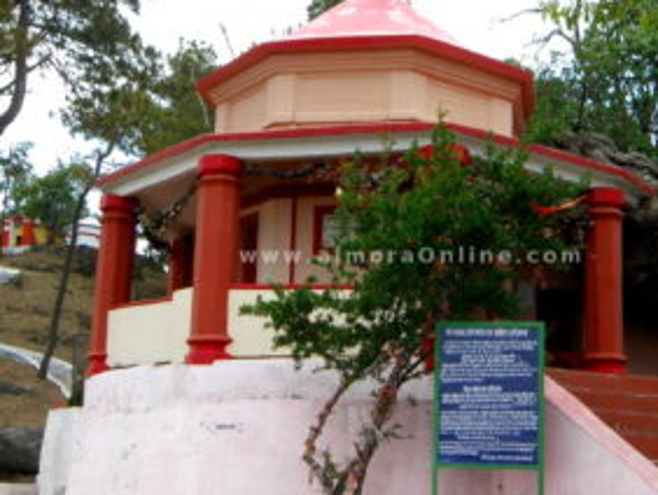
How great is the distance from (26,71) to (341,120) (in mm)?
10835

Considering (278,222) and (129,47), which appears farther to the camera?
(129,47)

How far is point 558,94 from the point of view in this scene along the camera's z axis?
97.4 feet

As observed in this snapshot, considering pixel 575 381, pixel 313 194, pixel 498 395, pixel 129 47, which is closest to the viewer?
pixel 498 395

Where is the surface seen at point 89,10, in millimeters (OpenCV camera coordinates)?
(-4838, -4817, 23125)

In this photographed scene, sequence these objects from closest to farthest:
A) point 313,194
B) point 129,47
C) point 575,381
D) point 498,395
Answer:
1. point 498,395
2. point 575,381
3. point 313,194
4. point 129,47

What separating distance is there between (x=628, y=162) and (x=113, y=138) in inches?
422

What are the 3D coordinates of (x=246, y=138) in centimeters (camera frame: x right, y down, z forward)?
(-99, -131, 1361)

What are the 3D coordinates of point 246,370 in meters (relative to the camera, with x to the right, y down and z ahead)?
(-0.92, 1.37, 12.56)

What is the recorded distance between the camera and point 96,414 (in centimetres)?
1494

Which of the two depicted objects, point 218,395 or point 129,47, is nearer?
point 218,395

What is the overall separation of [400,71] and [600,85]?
50.9 ft

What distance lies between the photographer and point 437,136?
11.2 meters

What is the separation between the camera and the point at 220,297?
43.5 ft

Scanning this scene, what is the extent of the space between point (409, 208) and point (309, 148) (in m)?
3.35

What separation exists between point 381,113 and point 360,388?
4803mm

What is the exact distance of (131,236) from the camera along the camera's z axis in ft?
53.8

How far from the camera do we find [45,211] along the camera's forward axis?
5788cm

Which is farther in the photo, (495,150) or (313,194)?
(313,194)

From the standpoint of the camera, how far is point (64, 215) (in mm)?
58095

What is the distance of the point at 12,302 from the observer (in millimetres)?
43971

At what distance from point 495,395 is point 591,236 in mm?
5406

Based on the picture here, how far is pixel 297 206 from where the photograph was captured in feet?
52.8
